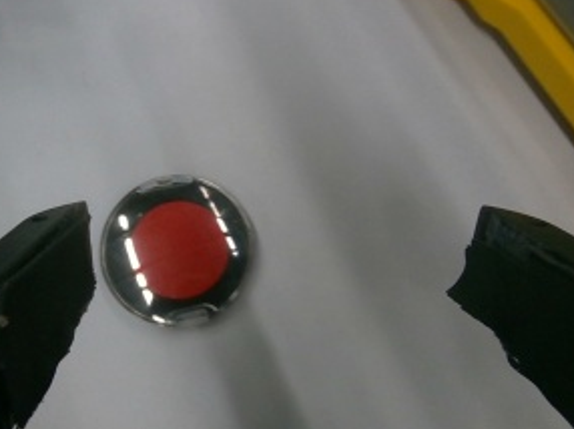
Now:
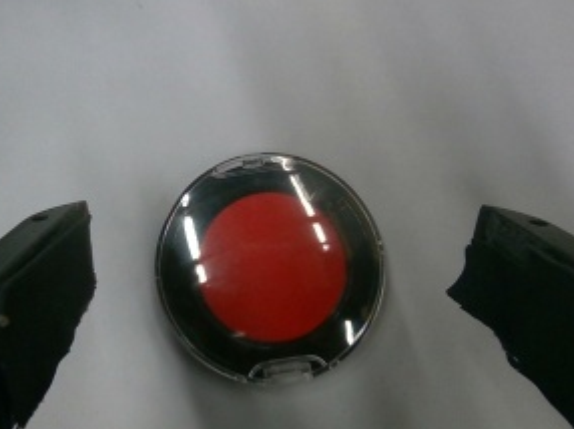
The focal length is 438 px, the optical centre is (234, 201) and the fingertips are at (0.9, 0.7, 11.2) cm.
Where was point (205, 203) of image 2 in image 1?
[132, 212]
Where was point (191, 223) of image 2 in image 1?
[123, 225]
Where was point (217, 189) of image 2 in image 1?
[140, 200]
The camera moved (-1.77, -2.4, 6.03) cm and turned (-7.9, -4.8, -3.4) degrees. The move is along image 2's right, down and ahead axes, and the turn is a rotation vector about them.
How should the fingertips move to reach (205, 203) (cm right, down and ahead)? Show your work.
Same point in image 1: (132, 212)
Lens distortion: small
With the camera's turn undone = (132, 212) rotated by (7.9, 4.8, 3.4) degrees = (171, 147)
Shift in y = 147 - 203 = -56 px
Pixels from centre = 147 - 201 = -54 px
Depth = (focal length * move down - pixels from centre * move ahead) / shift = (438 * (-2.4) - (-54) * 6.03) / (-56) = (-1051.2 - (-325.62)) / (-56) = -725.58 / (-56) = 13.0 cm
Right of the camera = (x - centre x) * depth / focal length = (205 - 234) * 13.0 / 438 = -0.9 cm
Down from the camera = (y - centre y) * depth / focal length = (203 - 201) * 13.0 / 438 = 0.1 cm
From the fingertips = (right, down, depth) - fingertips = (-0.9, 0.1, 13.0) - (0.9, 0.7, 11.2) = (-1.8, -0.6, 1.8) cm
Between the fingers? no
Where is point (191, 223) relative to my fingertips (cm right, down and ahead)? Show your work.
Same point in image 1: (123, 225)
Lens distortion: small
With the camera's turn undone = (123, 225) rotated by (7.9, 4.8, 3.4) degrees = (162, 159)
Shift in y = 159 - 223 = -64 px
Pixels from centre = 159 - 201 = -42 px
Depth = (focal length * move down - pixels from centre * move ahead) / shift = (438 * (-2.4) - (-42) * 6.03) / (-64) = (-1051.2 - (-253.26)) / (-64) = -797.94 / (-64) = 12.5 cm
Right of the camera = (x - centre x) * depth / focal length = (191 - 234) * 12.5 / 438 = -1.2 cm
Down from the camera = (y - centre y) * depth / focal length = (223 - 201) * 12.5 / 438 = 0.6 cm
From the fingertips = (right, down, depth) - fingertips = (-1.2, 0.6, 12.5) - (0.9, 0.7, 11.2) = (-2.1, -0.1, 1.3) cm
Between the fingers? maybe
